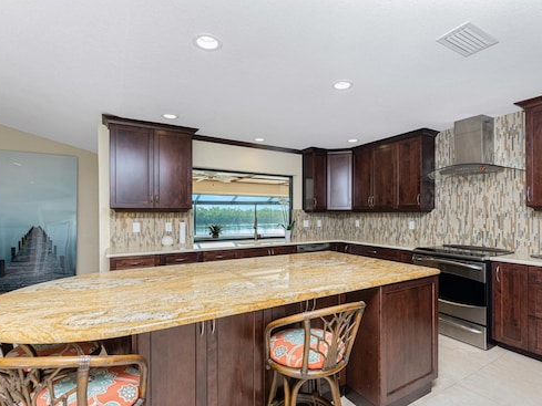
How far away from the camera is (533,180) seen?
2897 millimetres

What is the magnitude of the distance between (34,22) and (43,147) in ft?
14.5

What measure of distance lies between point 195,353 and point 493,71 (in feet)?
9.20

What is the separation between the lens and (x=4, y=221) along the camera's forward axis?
5.18 meters

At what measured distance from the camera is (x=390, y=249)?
4.07 m

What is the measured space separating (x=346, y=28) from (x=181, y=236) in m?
3.22

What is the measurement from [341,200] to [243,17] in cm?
377

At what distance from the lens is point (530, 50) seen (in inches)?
76.6

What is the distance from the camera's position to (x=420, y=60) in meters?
2.10

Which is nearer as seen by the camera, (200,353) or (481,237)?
(200,353)

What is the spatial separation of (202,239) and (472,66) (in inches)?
150

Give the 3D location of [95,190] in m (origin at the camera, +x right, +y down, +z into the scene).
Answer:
(-3.27, -0.22, 5.90)

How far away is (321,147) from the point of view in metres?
5.07

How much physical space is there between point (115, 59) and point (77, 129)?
273 centimetres

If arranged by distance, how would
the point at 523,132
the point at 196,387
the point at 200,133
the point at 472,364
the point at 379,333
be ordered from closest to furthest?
the point at 196,387 < the point at 379,333 < the point at 472,364 < the point at 523,132 < the point at 200,133

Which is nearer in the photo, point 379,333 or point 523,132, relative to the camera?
point 379,333

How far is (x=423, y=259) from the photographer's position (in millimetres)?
3462

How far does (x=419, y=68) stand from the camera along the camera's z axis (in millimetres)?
2220

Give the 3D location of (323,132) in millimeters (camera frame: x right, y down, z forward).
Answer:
(709, -953, 4101)

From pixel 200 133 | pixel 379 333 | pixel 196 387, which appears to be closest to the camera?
pixel 196 387

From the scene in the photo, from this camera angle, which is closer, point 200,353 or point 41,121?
point 200,353

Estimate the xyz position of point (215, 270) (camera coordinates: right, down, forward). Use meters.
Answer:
(-0.38, 0.47, 2.11)

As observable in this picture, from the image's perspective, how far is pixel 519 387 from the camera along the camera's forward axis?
2210 mm
